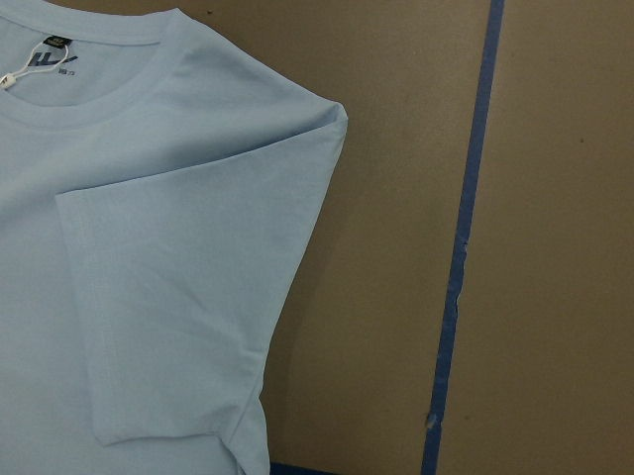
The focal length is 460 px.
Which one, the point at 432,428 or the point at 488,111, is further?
the point at 488,111

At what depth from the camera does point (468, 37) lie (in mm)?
346

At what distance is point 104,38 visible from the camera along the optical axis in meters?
0.352

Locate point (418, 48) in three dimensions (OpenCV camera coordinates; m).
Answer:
(0.076, -0.142, 0.346)

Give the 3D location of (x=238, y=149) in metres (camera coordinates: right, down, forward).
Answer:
(-0.059, -0.063, 0.335)

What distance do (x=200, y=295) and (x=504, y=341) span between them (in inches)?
8.48

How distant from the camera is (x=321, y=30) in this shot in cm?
35.0

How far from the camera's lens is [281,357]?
322 millimetres

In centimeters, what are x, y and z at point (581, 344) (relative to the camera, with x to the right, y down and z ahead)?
(18.3, 7.6, 31.8)

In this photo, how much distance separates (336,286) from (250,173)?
0.335ft

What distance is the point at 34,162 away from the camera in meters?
0.342

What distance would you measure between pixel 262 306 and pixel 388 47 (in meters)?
0.215

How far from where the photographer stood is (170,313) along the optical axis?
1.056ft

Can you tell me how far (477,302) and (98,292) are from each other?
269mm

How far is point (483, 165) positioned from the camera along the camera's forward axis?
0.334 metres

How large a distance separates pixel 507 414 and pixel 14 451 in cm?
34.2

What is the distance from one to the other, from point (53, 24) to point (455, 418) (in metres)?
0.419

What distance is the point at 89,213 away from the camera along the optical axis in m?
0.334

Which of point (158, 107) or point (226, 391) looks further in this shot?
point (158, 107)

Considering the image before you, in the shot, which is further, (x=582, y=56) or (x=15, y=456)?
(x=582, y=56)

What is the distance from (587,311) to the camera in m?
0.320
